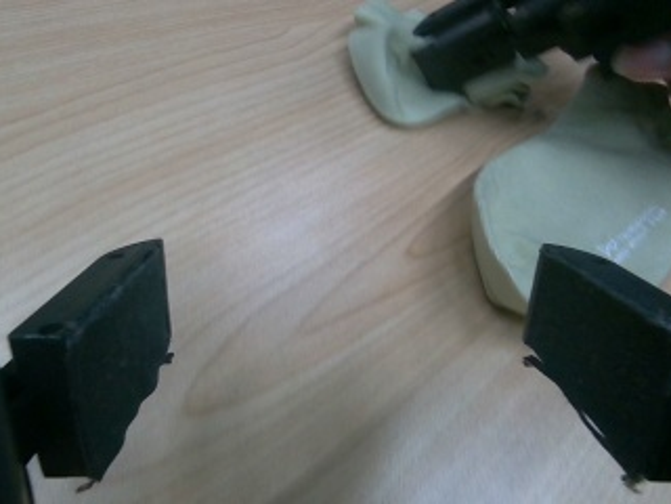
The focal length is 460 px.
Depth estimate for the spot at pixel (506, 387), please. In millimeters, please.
I'd say 141 millimeters.

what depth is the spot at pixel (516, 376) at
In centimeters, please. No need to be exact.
The camera is 14 centimeters from the spot at pixel (516, 376).

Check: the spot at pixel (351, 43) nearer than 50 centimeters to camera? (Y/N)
Y.

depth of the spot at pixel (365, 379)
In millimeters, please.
132 millimeters from the camera.

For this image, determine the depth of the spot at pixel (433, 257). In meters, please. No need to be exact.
Close to 0.16 meters.

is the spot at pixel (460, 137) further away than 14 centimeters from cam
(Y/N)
Y.

